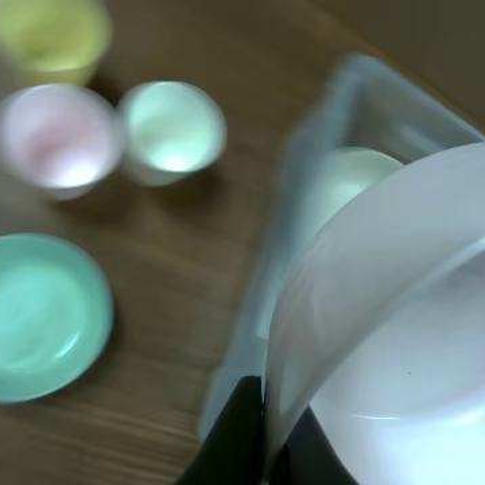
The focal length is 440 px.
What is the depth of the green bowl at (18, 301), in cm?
34.7
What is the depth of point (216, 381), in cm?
41.4
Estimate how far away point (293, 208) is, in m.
0.478
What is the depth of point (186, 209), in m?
0.428
